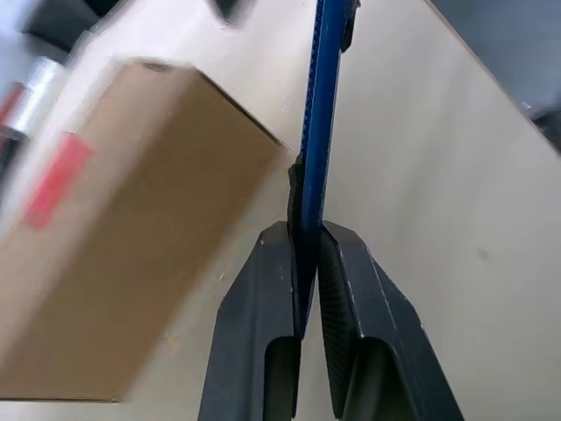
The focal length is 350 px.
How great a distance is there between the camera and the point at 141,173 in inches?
5.28

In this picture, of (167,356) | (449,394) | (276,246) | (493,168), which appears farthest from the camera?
(167,356)

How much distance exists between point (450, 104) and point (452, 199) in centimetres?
4.4

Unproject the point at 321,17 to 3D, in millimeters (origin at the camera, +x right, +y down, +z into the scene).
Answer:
(10, -47, 83)

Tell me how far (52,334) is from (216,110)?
11.2 cm

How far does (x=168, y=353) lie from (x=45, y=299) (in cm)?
6.4

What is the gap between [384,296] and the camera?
6.5 centimetres

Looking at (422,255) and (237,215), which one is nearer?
(422,255)

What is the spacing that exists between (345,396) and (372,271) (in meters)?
0.024

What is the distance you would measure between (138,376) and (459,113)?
19.1cm

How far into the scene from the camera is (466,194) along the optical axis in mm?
116

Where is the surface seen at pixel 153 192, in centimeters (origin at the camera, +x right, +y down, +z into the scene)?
(-5.1, -0.8, 13.9)

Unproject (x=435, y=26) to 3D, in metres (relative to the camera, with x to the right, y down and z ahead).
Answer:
(0.074, -0.088, 0.162)

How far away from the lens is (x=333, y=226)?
0.087 m

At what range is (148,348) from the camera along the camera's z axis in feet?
0.556

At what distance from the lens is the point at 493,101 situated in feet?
0.413

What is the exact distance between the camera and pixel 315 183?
0.278ft

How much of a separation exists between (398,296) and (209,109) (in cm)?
10.9

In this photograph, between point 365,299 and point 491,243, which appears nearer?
point 365,299

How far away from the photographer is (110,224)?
13.5 centimetres

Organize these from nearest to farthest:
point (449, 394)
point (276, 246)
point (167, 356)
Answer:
point (449, 394), point (276, 246), point (167, 356)

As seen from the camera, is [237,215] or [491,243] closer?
[491,243]

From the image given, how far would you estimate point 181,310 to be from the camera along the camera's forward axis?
0.172 metres
